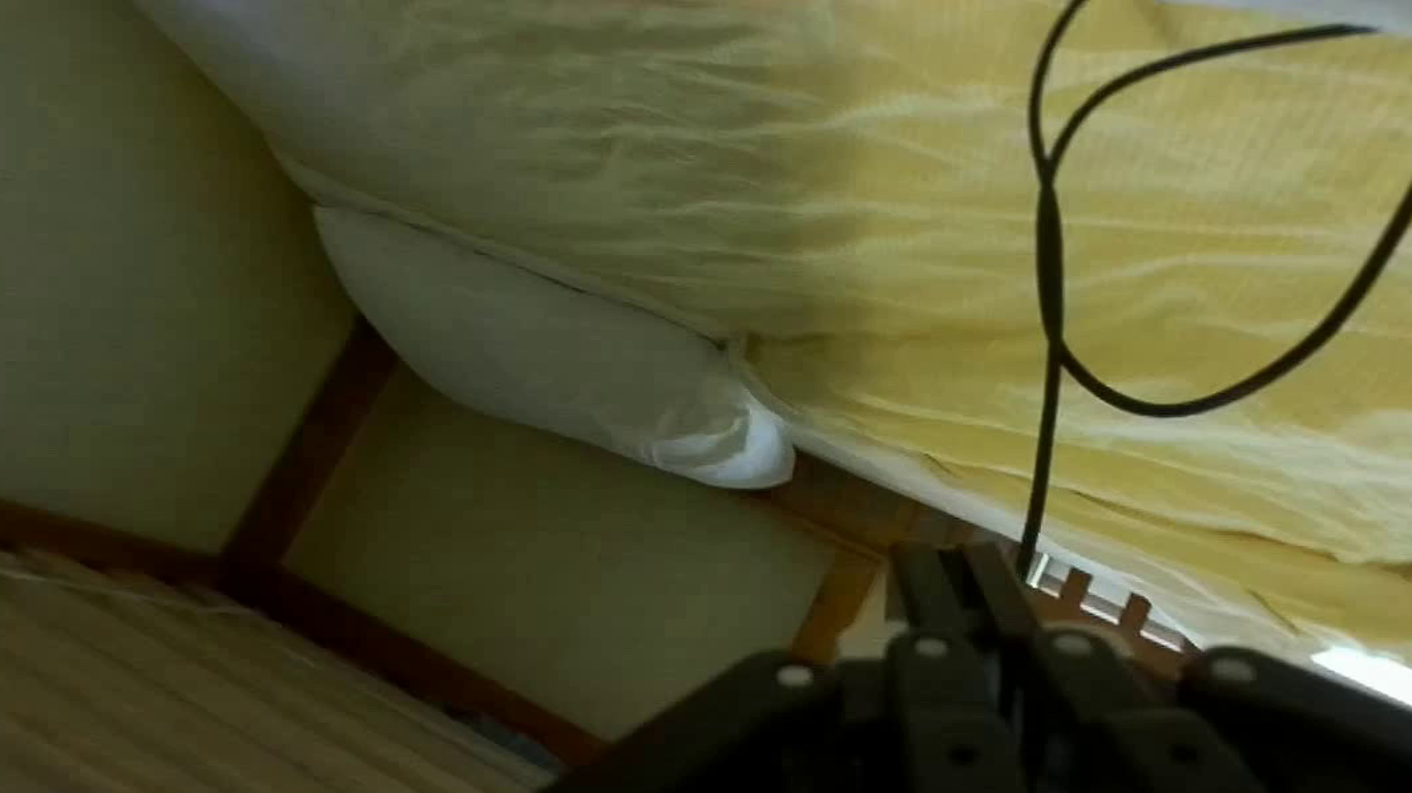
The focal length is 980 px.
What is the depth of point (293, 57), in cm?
95.3
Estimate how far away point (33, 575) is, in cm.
108.9
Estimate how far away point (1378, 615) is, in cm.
90.7
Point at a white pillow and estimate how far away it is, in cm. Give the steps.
Location: (549, 356)
Edge pixels: (344, 281), (790, 444)
Span in pixels = √((790 − 344)² + (444 − 281)²) = 475 px
Physical span ≈ 64.3 cm
Depth = focal length × physical span / span in pixels = 980 × 64.3 / 475 = 132.7 cm
